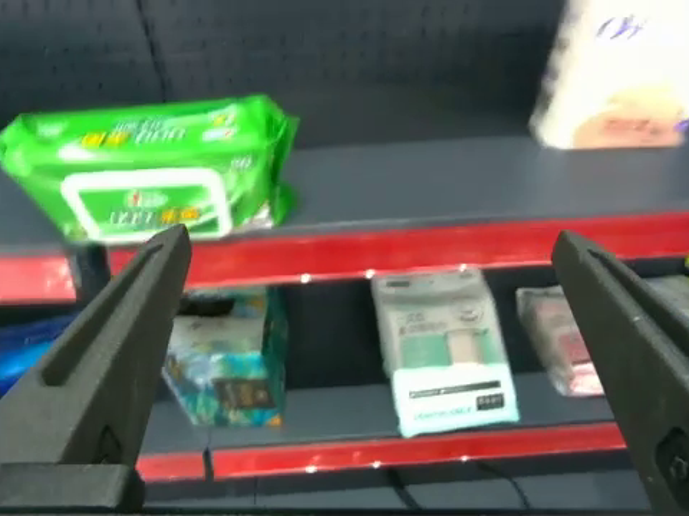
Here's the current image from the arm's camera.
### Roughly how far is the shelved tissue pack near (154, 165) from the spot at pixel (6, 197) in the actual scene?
218mm

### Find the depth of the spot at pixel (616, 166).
449mm

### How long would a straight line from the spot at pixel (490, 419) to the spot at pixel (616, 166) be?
383mm

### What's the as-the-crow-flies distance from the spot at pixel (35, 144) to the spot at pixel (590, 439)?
769mm

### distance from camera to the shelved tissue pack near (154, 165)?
336mm

